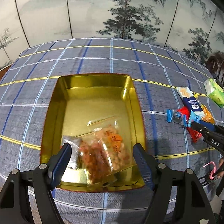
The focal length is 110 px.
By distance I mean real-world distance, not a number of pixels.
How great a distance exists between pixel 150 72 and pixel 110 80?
0.567 ft

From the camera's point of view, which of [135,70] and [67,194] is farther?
[135,70]

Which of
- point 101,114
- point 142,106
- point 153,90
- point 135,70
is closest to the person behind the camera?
point 101,114

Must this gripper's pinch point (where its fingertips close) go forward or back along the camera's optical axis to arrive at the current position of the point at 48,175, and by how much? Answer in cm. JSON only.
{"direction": "back", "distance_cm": 6.9}

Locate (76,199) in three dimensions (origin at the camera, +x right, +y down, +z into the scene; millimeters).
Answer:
(-64, 166, 143)

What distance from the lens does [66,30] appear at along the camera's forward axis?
0.737 meters

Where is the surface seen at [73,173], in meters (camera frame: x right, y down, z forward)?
(-0.073, 0.119, 0.169)

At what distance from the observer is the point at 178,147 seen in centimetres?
21.4

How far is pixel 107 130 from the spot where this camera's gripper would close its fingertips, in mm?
49

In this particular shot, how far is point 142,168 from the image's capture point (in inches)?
3.32

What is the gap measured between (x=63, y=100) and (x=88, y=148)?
149 millimetres

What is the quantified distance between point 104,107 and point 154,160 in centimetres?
18.3

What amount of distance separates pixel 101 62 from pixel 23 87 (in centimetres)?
29.4

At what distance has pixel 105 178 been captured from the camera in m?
0.154

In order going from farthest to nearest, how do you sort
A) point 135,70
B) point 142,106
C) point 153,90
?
point 135,70 > point 153,90 > point 142,106

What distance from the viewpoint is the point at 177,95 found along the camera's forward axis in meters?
0.299

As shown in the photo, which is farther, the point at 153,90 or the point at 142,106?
the point at 153,90

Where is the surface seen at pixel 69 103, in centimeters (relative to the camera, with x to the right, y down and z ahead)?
(-10.4, -2.1, 24.6)

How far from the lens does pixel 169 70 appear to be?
0.365 m

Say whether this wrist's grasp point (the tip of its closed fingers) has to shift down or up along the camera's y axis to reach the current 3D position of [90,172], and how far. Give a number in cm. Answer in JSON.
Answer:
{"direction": "down", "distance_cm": 5.6}

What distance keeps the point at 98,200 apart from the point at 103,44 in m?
0.552

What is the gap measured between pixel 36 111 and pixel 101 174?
22.6cm

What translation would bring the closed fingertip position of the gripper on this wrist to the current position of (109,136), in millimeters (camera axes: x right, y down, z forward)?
(8, -2, 42)

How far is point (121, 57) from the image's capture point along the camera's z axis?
1.216ft

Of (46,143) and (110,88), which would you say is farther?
(110,88)

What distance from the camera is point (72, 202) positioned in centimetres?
13.6

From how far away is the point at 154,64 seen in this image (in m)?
0.369
